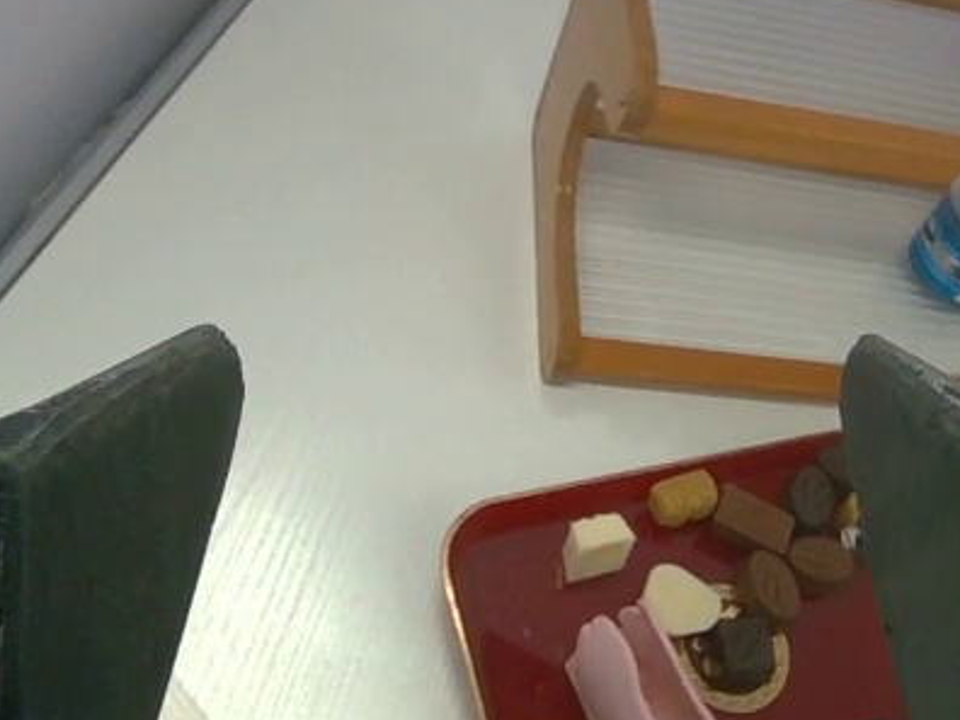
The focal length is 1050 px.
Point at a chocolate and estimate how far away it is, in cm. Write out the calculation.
Location: (750, 522)
Opposite edges: (715, 505), (788, 542)
Size in pixels = √((788 − 715)² + (542 − 505)²) = 82 px
Physical size ≈ 3.8 cm
Depth = focal length × physical size / size in pixels = 1050 × 3.8 / 82 = 48.7 cm
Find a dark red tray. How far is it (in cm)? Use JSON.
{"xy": [520, 614], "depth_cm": 44.5}
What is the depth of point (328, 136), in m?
0.592
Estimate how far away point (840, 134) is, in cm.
46.6
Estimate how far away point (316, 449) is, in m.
0.472
